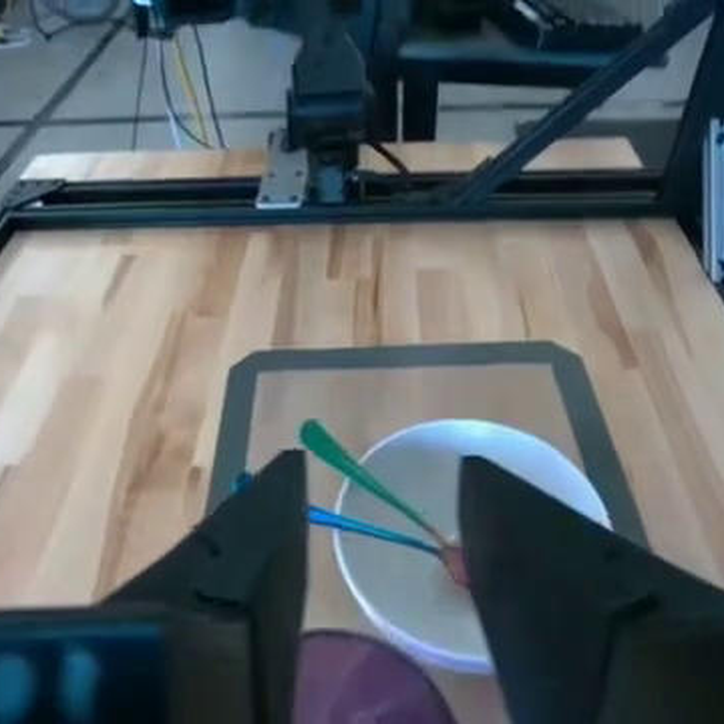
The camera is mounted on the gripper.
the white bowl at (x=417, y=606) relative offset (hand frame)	right: 1.5 in / down: 7.6 in / forward: 7.8 in
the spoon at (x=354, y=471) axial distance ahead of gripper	9.5 in
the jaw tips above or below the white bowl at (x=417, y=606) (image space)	above
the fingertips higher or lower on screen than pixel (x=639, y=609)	higher
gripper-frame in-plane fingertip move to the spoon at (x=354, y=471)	right: 0.1 in / down: 5.2 in
